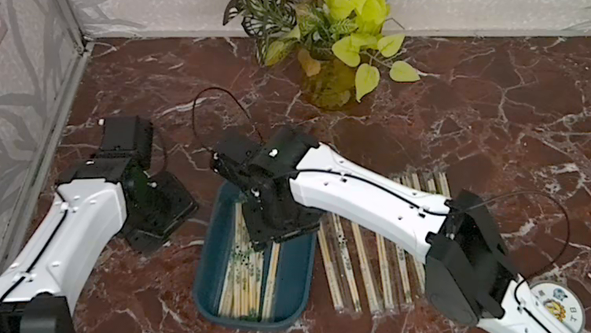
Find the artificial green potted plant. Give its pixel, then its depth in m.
(335, 32), 0.929 m
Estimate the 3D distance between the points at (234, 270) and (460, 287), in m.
0.42
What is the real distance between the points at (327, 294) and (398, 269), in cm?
11.8
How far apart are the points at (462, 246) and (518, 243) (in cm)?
34.2
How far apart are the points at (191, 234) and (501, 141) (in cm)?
57.3
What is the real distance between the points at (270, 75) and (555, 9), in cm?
61.9
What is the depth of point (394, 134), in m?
1.08
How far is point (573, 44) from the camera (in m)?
1.22
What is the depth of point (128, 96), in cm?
113.3
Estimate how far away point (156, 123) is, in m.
1.09
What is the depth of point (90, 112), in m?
1.11
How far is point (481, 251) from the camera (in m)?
0.63
